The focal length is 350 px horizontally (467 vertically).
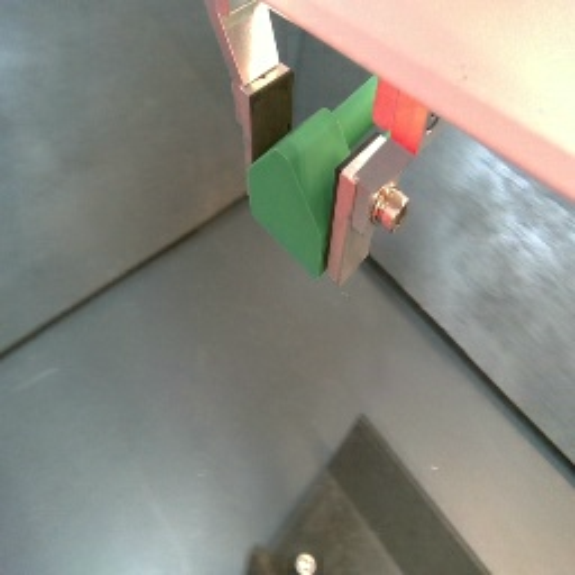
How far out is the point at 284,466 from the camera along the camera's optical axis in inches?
10.07

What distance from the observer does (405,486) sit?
225 millimetres

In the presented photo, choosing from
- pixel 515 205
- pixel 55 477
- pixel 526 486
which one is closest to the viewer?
pixel 55 477

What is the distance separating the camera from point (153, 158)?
316 mm

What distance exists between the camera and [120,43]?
0.964 feet

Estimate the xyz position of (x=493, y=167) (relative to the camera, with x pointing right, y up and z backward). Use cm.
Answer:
(18.7, 8.1, -30.7)

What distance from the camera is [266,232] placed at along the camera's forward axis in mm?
362

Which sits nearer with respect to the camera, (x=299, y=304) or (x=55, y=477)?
(x=55, y=477)

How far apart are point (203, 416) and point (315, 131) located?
0.20m

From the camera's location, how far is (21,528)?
0.721 feet

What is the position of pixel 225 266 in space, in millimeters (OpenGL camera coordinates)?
(-52, 17, -336)

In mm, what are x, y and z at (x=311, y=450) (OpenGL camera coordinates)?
(23, -90, -264)

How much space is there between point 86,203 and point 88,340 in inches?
3.33

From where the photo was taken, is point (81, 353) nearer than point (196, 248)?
Yes

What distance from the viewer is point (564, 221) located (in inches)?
11.13

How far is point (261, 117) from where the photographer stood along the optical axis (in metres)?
0.13

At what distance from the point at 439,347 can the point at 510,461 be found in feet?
0.28

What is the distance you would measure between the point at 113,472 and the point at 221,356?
0.326ft

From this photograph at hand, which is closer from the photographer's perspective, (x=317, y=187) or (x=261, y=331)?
(x=317, y=187)

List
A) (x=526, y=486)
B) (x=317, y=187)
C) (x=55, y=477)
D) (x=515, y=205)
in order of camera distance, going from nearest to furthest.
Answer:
(x=317, y=187)
(x=55, y=477)
(x=526, y=486)
(x=515, y=205)

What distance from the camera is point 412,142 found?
0.10 meters

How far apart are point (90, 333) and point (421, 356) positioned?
283mm

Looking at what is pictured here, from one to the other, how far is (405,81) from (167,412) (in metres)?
0.24
